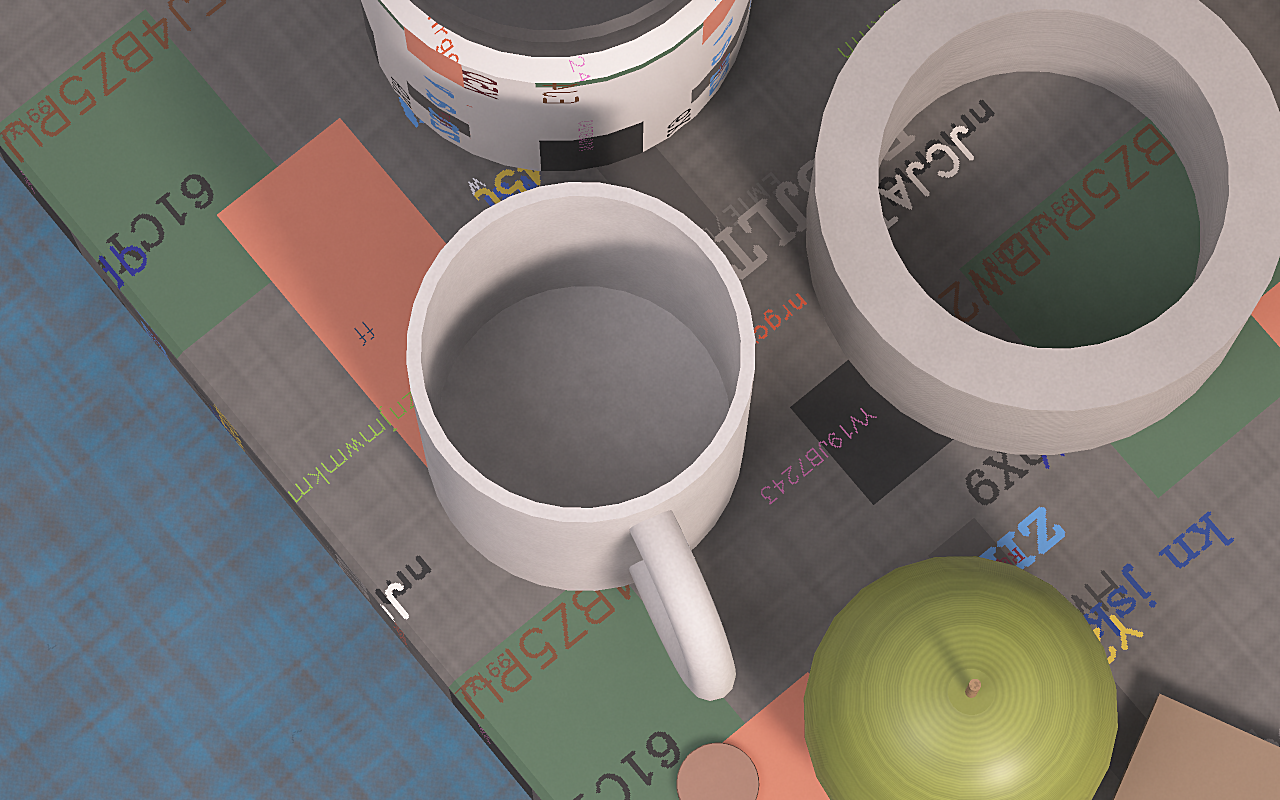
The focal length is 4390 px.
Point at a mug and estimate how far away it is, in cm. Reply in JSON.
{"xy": [589, 400], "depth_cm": 98.2}
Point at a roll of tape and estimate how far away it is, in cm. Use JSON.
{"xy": [982, 371], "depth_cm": 93.9}
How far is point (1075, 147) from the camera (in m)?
0.999
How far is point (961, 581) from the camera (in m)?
0.925
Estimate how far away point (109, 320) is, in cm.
172.0
